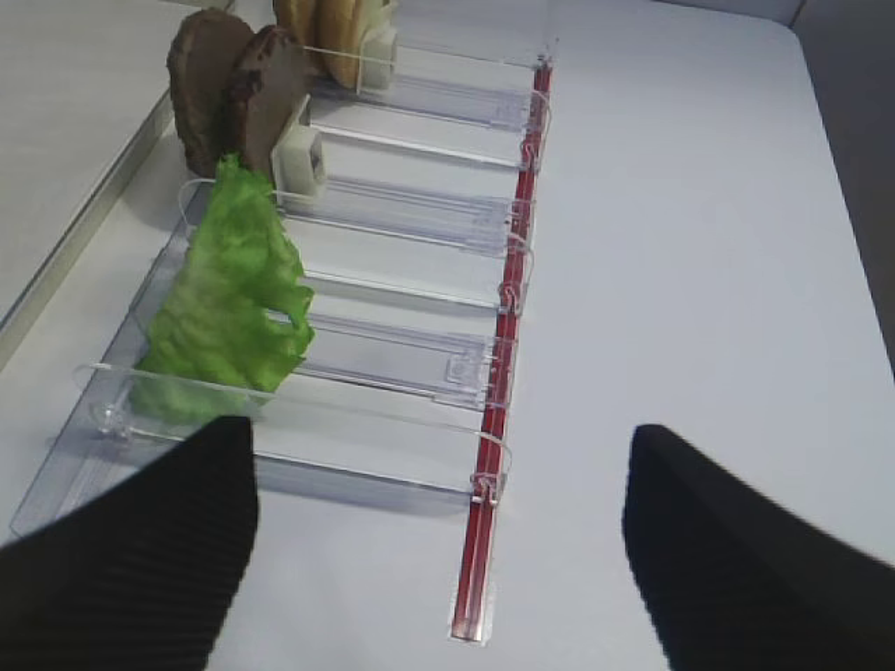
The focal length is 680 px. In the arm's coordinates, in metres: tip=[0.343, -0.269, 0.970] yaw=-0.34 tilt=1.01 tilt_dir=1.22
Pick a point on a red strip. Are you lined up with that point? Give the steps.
Red strip: pixel (490, 460)
Going straight down, the gripper lands at: (441, 649)
Gap right in the picture ≈ 0.022 m
Gap up in the picture ≈ 0.079 m
Picture right, in the arm's axes = (cos(yaw), sin(yaw)) = (cos(-0.34), sin(-0.34)) = (0.943, -0.333)
Picture up, in the arm's axes = (-sin(yaw), cos(yaw)) = (0.333, 0.943)
Move = gap right · picture right + gap up · picture up = 0.022 · (0.943, -0.333) + 0.079 · (0.333, 0.943) = (0.047, 0.067) m
Goal = tip + move = (0.343, -0.269) + (0.047, 0.067) = (0.390, -0.202) m
Length of the move = √(0.047² + 0.067²) = 0.082 m
Lined up (within 0.02 m)? 0.082 ≥ 0.02, so no
